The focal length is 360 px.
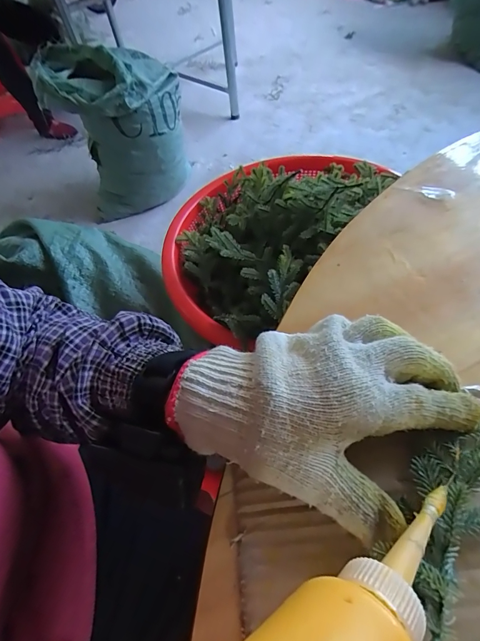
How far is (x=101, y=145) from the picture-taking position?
1318 mm

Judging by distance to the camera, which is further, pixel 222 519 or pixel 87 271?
pixel 87 271

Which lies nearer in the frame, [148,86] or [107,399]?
[107,399]

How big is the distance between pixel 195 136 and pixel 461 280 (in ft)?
5.921

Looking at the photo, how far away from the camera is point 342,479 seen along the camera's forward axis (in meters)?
0.193

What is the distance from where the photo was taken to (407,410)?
200 mm

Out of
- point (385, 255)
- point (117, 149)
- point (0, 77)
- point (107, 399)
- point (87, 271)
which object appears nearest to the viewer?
point (107, 399)

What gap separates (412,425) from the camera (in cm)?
20.2

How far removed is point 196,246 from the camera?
565 millimetres

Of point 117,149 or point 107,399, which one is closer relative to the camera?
point 107,399

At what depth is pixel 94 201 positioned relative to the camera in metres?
1.687

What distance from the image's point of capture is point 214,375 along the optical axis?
0.214 meters

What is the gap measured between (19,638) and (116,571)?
0.317 feet

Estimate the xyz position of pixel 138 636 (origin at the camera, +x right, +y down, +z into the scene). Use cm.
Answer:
(-8.8, 27.2, 31.2)

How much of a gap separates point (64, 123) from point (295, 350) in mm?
2144

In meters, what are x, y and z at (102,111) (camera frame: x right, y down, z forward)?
(-0.428, -0.649, 1.121)

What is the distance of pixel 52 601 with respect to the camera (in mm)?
274

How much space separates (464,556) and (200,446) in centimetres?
15.2

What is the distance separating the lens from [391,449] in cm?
21.7

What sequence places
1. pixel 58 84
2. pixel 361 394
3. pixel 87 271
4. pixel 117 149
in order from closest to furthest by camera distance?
pixel 361 394 → pixel 87 271 → pixel 58 84 → pixel 117 149

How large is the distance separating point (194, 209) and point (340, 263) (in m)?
0.363

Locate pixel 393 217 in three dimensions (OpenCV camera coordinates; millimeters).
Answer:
(148, -99, 347)

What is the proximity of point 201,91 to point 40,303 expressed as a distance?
1948mm
